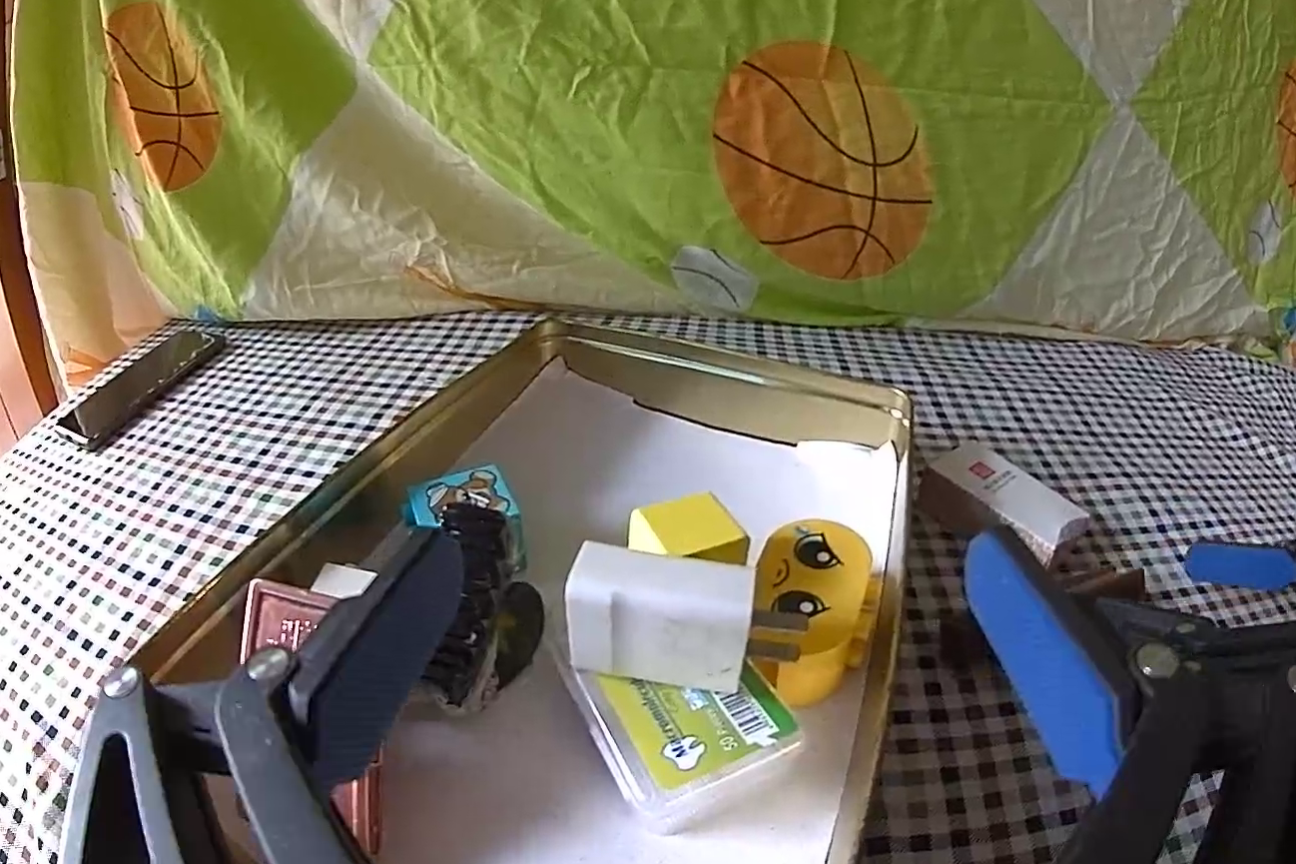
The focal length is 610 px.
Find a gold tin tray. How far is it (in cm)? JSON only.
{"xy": [704, 384], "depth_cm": 31.3}
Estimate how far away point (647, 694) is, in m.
0.15
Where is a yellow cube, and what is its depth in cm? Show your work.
Location: (681, 528)
Edge pixels: (631, 517), (744, 531)
Span in pixels = √((744 − 631)² + (531 − 517)²) = 114 px
True span ≈ 3.4 cm
Depth = focal length × true span / span in pixels = 610 × 3.4 / 114 = 18.2 cm
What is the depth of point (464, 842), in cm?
11.8
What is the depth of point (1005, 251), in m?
0.41
